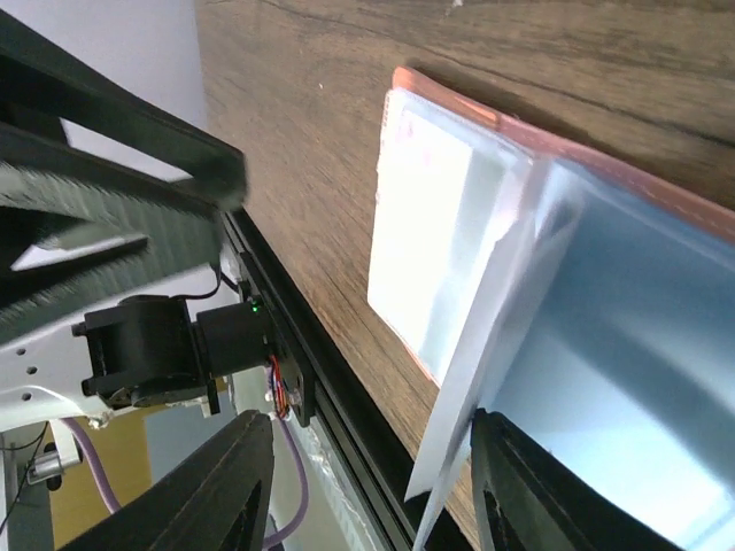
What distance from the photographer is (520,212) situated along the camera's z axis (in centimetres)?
11.3

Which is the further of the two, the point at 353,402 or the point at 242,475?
the point at 353,402

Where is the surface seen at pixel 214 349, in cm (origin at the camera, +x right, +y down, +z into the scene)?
(-12.9, 6.3, 38.0)

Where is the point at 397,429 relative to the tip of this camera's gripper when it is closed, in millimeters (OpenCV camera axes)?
(15, 46, 138)

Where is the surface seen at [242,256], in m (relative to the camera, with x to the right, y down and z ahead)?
(-0.126, -0.020, 0.462)

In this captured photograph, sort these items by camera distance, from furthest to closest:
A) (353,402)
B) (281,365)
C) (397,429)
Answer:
(281,365) > (353,402) > (397,429)

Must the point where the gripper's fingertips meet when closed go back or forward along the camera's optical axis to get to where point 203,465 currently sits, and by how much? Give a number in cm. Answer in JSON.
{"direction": "back", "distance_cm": 2.7}

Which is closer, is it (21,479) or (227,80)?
(227,80)

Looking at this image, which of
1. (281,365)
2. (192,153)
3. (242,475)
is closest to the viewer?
(242,475)

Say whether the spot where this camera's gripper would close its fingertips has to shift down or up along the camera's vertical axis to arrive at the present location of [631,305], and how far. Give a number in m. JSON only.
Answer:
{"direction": "up", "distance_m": 0.028}

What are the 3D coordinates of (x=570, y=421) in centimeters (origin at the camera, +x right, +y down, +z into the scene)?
(5.4, 3.8, 11.7)

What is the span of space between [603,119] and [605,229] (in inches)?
0.96

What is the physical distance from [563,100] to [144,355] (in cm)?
33.5

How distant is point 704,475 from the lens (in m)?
0.088

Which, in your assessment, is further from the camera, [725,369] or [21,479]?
[21,479]

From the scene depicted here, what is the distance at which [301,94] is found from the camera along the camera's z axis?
256mm

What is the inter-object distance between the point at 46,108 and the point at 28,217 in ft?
0.125

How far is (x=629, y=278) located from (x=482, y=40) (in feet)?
0.253

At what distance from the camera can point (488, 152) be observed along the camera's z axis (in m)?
0.119

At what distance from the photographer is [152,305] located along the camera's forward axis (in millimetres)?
359

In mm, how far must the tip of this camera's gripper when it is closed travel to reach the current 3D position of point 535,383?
55

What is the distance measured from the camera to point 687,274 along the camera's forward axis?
85mm

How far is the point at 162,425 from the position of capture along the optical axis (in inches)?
155.48

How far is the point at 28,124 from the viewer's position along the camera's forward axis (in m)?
0.115

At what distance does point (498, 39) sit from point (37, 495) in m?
0.998

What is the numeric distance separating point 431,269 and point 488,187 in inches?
1.67

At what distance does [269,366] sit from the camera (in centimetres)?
42.1
